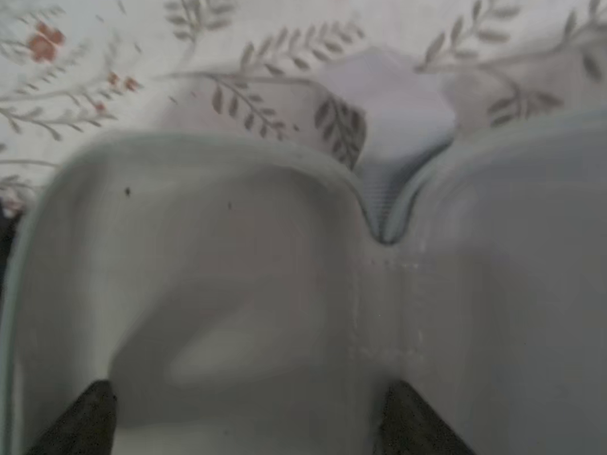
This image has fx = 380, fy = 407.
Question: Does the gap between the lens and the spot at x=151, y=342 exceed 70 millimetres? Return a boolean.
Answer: True

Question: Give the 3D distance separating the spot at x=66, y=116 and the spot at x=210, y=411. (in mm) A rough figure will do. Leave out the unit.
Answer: 100

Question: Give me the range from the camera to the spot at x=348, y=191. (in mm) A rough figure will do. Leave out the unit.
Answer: 100

